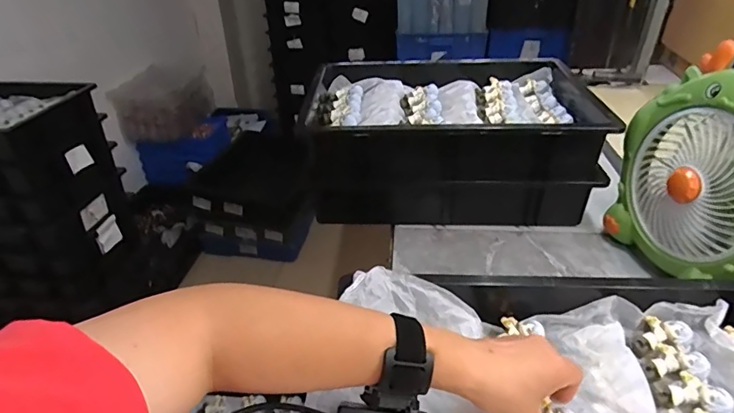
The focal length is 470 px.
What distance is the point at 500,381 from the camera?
1.103 feet

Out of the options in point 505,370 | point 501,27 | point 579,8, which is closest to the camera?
point 505,370

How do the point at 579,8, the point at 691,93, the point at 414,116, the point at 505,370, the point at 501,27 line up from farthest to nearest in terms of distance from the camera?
the point at 501,27
the point at 579,8
the point at 414,116
the point at 691,93
the point at 505,370

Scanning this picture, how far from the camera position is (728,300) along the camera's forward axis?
48.5 cm

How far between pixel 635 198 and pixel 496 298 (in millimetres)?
262

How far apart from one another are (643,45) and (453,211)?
0.77 meters

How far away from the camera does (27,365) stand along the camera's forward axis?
0.20 meters

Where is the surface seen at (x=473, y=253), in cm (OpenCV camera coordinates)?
(15.0, 6.6, 67.5)

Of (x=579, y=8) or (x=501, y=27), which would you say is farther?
(x=501, y=27)

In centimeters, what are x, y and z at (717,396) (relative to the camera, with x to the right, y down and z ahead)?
(30.4, 16.4, 42.3)

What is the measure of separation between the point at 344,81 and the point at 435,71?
0.17 m

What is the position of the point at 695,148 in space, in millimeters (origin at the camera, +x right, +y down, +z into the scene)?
(402, -71, 593)

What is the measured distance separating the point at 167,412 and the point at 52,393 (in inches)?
3.27

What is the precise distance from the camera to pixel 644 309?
484 mm

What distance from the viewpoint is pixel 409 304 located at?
18.88 inches

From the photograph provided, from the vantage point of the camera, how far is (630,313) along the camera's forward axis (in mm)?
489

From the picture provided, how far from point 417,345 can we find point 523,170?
0.40 metres

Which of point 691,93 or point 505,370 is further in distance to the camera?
point 691,93

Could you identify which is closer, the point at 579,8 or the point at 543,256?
the point at 543,256

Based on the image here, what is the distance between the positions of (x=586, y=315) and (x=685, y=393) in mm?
100

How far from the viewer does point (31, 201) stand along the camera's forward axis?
1262mm

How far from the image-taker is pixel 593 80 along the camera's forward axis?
118.5cm

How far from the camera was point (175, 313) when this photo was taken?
11.59 inches
